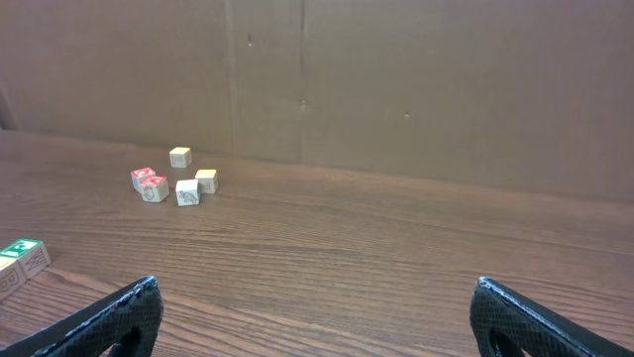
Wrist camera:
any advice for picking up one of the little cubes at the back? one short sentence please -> close the jaws gently on two opposite sides so its neighbours don't get bumped.
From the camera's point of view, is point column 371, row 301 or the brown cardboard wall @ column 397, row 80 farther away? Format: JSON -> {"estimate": "brown cardboard wall @ column 397, row 80"}
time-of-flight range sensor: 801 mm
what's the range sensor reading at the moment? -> 801 mm
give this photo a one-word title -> blocks
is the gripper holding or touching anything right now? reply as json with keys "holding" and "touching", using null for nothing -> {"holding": null, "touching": null}
